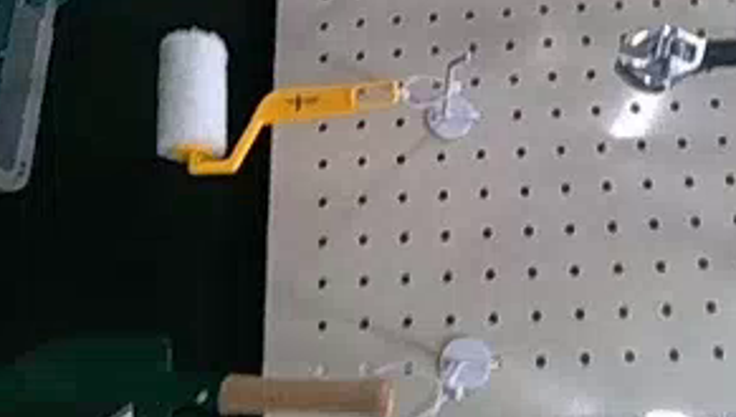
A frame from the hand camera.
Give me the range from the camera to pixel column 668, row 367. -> 34.3 cm
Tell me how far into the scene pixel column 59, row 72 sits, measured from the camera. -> 46.2 cm
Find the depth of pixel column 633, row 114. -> 38.2 cm
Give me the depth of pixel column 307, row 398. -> 28.2 cm
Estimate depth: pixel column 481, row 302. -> 36.9 cm
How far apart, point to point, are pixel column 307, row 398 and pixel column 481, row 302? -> 14.1 cm
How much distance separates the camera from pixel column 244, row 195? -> 42.3 cm
